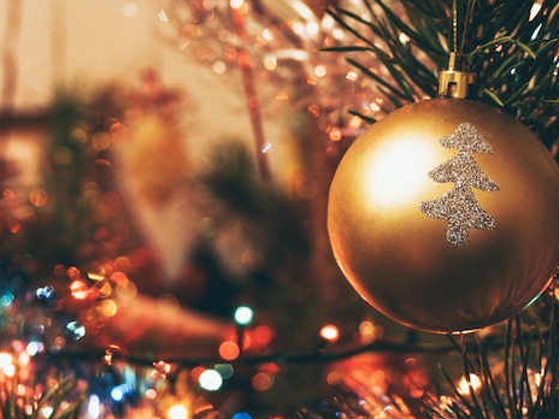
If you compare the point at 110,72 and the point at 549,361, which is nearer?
the point at 549,361

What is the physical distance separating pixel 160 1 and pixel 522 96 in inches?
14.6

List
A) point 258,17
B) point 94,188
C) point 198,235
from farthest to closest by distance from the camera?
point 198,235, point 94,188, point 258,17

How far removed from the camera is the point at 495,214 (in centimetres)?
26

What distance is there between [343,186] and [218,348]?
434 mm

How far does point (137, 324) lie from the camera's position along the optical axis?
66 centimetres

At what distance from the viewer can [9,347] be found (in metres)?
0.43

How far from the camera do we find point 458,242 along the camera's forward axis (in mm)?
255

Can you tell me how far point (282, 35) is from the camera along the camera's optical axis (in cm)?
56

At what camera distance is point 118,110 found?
1042 millimetres

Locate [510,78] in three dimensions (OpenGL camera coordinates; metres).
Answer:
(0.09, 0.05, -0.31)

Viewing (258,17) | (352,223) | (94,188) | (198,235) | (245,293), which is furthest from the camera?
(198,235)

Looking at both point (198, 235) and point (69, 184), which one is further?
point (198, 235)

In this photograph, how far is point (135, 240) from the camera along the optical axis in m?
1.15

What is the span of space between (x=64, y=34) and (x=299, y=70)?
29.9 inches

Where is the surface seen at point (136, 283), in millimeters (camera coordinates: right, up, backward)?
(-180, -93, -989)

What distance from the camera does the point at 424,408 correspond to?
12.3 inches

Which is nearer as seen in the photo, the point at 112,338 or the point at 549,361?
the point at 549,361

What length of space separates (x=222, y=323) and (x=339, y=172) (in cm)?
65

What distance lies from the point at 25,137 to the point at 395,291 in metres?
0.96

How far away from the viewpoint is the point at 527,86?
11.6 inches

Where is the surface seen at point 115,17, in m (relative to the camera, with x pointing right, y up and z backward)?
(-0.26, 0.30, -1.24)
